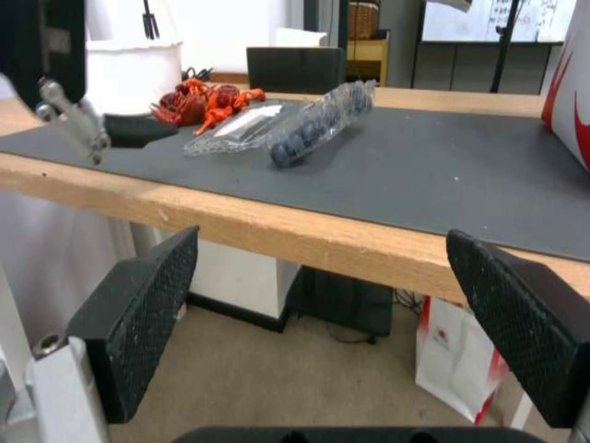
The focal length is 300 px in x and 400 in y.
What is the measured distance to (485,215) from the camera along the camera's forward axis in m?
0.24

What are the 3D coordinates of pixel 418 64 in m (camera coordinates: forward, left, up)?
(2.418, -1.006, 0.966)

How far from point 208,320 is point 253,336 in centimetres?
21.4

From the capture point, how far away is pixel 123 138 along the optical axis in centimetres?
25.0

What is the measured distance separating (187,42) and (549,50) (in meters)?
2.54

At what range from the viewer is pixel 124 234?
1.15m

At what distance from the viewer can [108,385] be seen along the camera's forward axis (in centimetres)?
6.9

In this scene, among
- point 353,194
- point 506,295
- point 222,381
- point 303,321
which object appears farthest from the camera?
point 303,321

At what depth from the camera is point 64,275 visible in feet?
3.67

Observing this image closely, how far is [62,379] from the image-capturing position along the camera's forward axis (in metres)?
0.06

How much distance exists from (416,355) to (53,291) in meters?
1.37

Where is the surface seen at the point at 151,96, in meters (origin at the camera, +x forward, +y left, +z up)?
(0.529, 0.258, 0.169)

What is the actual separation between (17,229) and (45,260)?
12.8cm

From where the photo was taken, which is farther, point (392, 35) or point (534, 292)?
point (392, 35)

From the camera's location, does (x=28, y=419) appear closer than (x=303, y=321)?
Yes

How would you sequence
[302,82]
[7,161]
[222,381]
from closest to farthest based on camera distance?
[7,161]
[302,82]
[222,381]

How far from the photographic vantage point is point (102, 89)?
49.2 cm

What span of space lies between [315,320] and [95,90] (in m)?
0.99

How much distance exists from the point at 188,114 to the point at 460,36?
2.25m

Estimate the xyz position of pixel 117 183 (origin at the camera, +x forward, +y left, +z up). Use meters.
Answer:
(0.308, 0.186, 0.031)

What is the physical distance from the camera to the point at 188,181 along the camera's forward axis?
1.010ft

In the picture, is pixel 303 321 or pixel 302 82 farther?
pixel 303 321

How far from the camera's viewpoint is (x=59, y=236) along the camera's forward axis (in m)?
1.06
